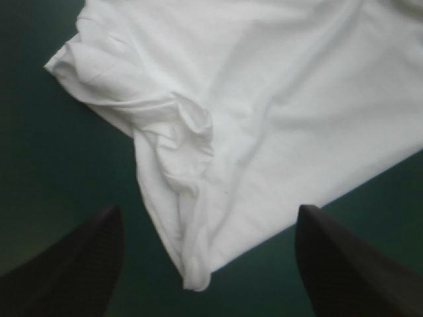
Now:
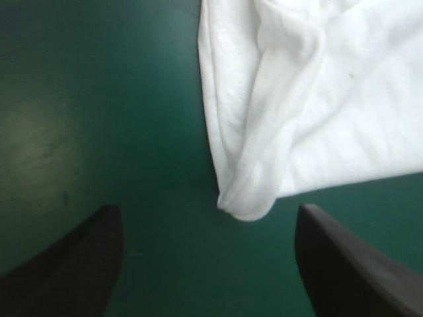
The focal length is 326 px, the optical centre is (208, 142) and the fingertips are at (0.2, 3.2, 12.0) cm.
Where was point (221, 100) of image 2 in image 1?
[165, 227]
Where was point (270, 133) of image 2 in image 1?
[192, 239]
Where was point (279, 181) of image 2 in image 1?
[207, 262]
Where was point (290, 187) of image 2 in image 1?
[220, 261]
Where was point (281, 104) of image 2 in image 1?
[192, 222]
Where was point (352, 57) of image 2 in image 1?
[222, 183]
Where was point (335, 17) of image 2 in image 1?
[206, 168]
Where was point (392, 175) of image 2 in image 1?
[275, 233]
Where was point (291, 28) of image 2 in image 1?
[183, 184]
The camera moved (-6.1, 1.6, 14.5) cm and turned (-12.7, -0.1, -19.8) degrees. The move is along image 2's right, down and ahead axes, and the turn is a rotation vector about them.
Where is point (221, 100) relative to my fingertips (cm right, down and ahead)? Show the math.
In image 1: (165, 227)
Lens distortion: small
Without the rotation = (165, 227) rotated by (12.7, 0.1, 19.8) degrees = (153, 136)
Shift in x = 153 - 221 = -68 px
Pixels from centre = 153 - 208 = -55 px
Depth = (focal length * move right - pixels from centre * move ahead) / shift = (326 * (-6.1) - (-55) * 14.5) / (-68) = (-1988.6 - (-797.5)) / (-68) = -1191.1 / (-68) = 17.5 cm
Right of the camera = (x - centre x) * depth / focal length = (221 - 208) * 17.5 / 326 = 0.7 cm
Down from the camera = (y - centre y) * depth / focal length = (100 - 142) * 17.5 / 326 = -2.3 cm
Offset = (right, down, depth) - fingertips = (0.7, -2.3, 17.5) - (0.2, 3.2, 12.0) = (0.5, -5.5, 5.5) cm
Between the fingers? no
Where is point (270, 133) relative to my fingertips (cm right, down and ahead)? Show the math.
In image 1: (192, 239)
Lens distortion: small
Without the rotation = (192, 239) rotated by (12.7, 0.1, 19.8) degrees = (175, 155)
Shift in x = 175 - 270 = -95 px
Pixels from centre = 175 - 208 = -33 px
Depth = (focal length * move right - pixels from centre * move ahead) / shift = (326 * (-6.1) - (-33) * 14.5) / (-95) = (-1988.6 - (-478.5)) / (-95) = -1510.1 / (-95) = 15.9 cm
Right of the camera = (x - centre x) * depth / focal length = (270 - 208) * 15.9 / 326 = 3.0 cm
Down from the camera = (y - centre y) * depth / focal length = (133 - 142) * 15.9 / 326 = -0.4 cm
Offset = (right, down, depth) - fingertips = (3.0, -0.4, 15.9) - (0.2, 3.2, 12.0) = (2.8, -3.6, 3.9) cm
Between the fingers? no
